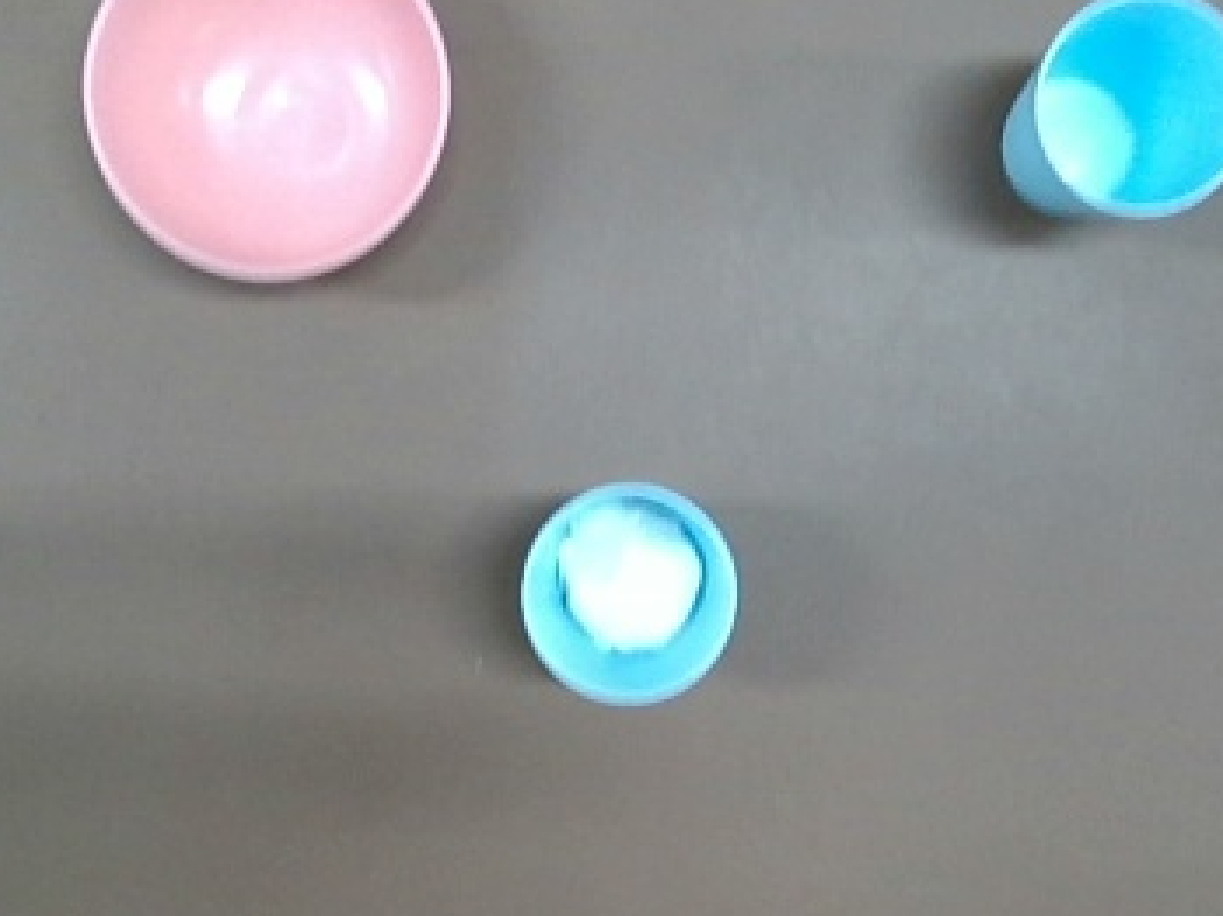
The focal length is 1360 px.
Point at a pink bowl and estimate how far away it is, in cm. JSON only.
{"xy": [267, 75], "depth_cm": 52.3}
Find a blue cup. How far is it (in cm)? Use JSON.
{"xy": [1130, 124], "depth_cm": 53.0}
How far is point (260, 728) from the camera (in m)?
0.561
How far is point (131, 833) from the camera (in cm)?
56.5
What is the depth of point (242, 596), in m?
0.557
